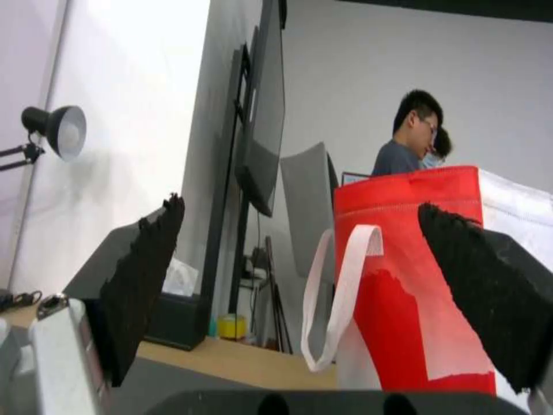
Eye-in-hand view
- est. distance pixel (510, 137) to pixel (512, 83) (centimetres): 45
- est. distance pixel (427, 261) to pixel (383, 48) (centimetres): 342
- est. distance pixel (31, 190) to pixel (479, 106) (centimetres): 363
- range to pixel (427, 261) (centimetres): 22
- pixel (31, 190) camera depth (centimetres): 97
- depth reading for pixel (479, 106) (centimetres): 290
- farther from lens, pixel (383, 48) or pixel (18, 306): pixel (383, 48)
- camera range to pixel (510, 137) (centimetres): 282
